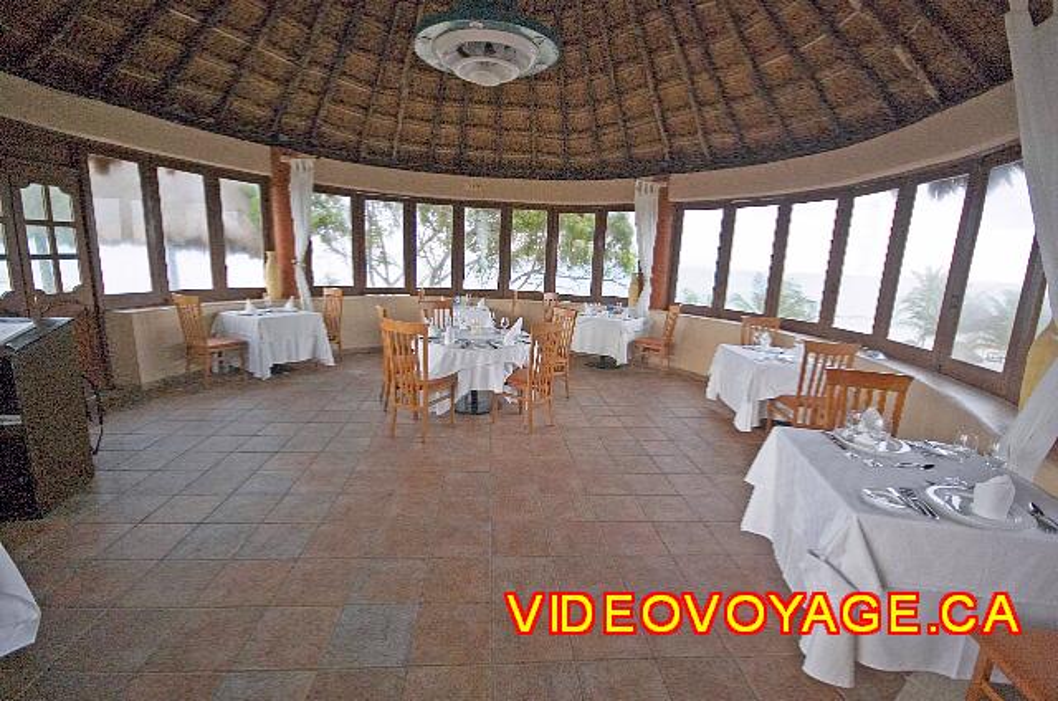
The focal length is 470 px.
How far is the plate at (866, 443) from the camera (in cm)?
218.2
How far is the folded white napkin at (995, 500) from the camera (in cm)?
160.3
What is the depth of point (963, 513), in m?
1.661
